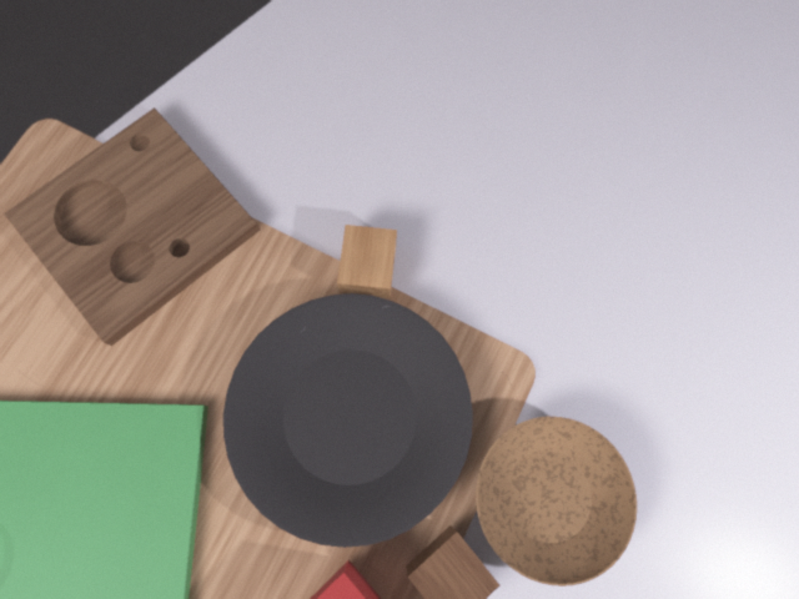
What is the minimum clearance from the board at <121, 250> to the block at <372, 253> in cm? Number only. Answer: 5.7
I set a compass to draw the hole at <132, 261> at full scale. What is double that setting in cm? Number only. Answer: 2.8
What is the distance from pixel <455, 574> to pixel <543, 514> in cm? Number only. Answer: 6.7
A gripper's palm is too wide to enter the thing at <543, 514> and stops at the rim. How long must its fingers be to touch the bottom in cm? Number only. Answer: 1.8
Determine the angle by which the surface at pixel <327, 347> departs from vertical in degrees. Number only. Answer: 62
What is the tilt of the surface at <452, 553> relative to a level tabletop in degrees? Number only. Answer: 0
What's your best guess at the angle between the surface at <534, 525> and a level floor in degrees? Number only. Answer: 0
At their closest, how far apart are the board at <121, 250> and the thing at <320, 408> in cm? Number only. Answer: 5.9
